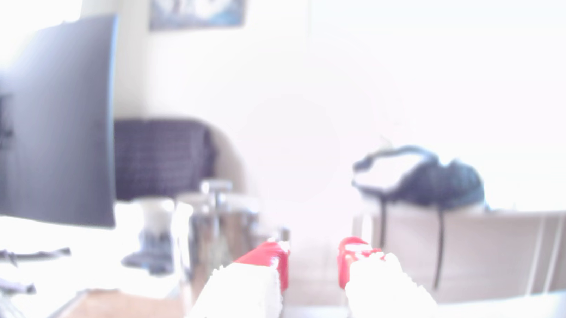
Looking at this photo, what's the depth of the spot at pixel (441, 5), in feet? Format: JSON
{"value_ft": 4.3}
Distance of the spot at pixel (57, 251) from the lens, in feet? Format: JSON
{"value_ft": 2.1}
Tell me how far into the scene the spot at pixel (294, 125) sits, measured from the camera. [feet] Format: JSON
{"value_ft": 4.7}
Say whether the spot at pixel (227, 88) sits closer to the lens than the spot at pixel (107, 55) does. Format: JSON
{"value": false}
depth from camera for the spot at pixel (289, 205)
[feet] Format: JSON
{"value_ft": 4.8}
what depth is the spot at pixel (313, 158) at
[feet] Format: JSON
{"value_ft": 4.7}
